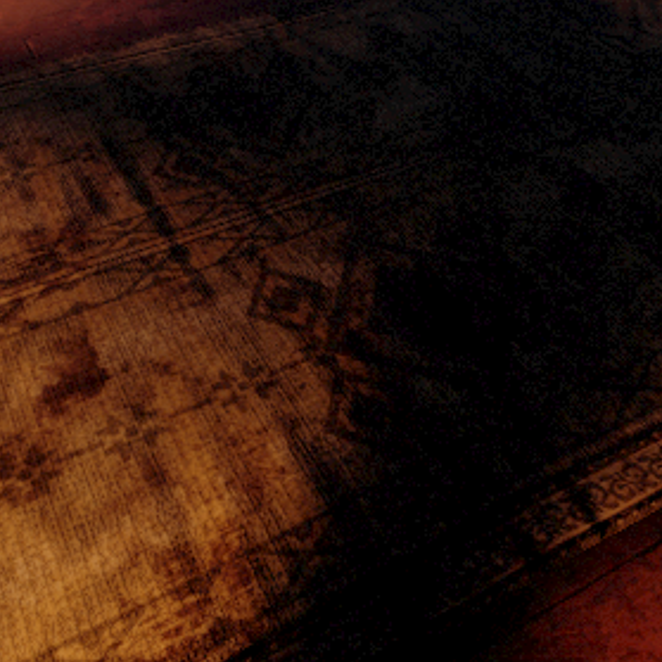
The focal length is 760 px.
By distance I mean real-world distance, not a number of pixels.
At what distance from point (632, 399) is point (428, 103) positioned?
1.87 m

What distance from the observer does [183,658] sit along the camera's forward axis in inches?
70.0

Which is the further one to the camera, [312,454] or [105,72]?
[105,72]

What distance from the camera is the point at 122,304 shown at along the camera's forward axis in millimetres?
2670

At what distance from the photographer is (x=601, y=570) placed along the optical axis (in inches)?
74.4

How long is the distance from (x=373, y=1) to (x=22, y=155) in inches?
85.2

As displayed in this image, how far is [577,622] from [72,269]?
2067 millimetres

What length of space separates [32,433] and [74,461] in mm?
187

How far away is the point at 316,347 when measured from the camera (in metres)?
2.46

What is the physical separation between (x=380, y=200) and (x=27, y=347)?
1.39 meters

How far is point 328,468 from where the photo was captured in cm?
212

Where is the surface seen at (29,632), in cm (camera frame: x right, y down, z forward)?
(-72, 74, 186)

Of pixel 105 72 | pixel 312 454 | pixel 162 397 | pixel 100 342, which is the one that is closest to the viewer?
pixel 312 454

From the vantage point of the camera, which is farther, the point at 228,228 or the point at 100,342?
the point at 228,228

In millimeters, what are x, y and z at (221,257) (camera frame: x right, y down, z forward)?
(-388, -259, 2821)

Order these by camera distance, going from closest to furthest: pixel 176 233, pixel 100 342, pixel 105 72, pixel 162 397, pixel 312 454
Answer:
pixel 312 454, pixel 162 397, pixel 100 342, pixel 176 233, pixel 105 72

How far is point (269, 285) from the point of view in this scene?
269cm

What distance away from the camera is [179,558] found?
6.44ft

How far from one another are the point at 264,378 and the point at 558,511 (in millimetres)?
970

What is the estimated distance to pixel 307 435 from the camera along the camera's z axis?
2.21 meters

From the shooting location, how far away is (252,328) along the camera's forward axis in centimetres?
255

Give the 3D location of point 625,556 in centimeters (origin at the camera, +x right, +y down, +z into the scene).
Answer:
(78, 59, 191)

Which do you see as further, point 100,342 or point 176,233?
point 176,233
